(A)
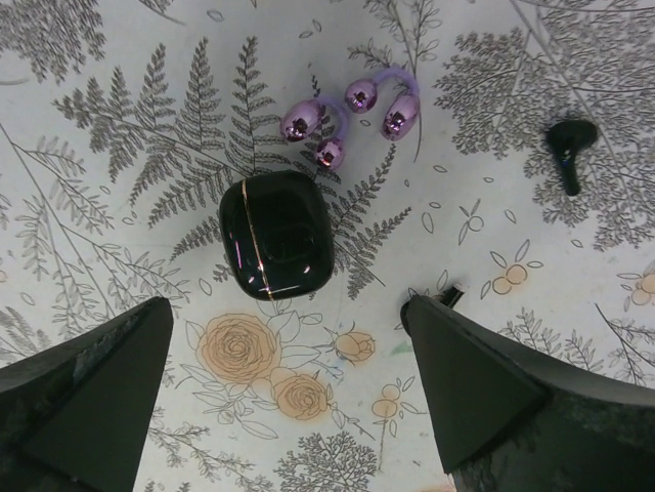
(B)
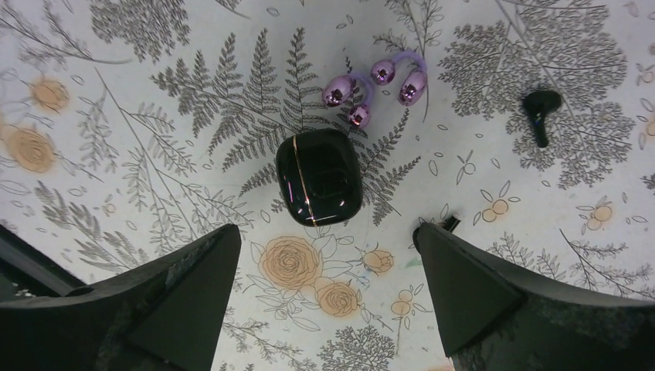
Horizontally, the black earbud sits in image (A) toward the right.
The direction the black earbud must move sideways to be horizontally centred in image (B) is left.
